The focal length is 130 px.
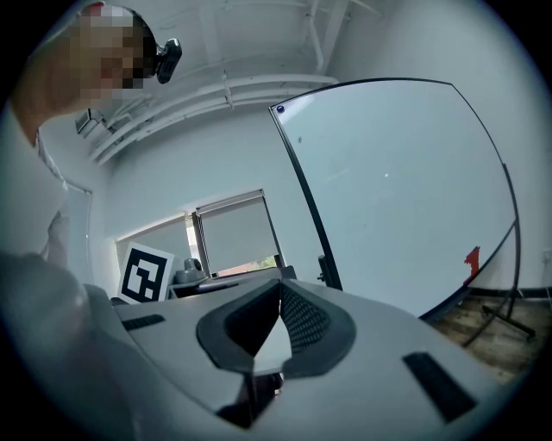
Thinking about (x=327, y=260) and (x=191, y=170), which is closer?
(x=327, y=260)

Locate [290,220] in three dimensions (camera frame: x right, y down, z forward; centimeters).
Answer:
(12.0, 2.3, 125.4)

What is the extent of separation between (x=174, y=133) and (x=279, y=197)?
5.292ft

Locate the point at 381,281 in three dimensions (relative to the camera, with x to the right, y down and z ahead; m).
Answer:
(0.280, 0.170, 0.276)

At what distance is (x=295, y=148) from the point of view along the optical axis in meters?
0.37

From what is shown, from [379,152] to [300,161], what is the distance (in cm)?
23.8

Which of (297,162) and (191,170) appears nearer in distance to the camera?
(297,162)

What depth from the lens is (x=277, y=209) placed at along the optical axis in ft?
4.11

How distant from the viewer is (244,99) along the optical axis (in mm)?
1134

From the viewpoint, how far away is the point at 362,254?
0.976 ft

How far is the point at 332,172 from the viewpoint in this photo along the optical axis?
332 mm

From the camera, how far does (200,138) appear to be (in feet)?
4.13

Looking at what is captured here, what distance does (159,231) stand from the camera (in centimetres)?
113.5

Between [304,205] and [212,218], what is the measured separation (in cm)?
93.7

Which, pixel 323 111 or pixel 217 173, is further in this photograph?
pixel 217 173

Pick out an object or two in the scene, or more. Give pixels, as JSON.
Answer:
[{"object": "whiteboard", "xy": [404, 190]}]

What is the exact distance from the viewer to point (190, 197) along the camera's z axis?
1163 millimetres

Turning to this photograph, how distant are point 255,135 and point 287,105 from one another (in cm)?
111.7
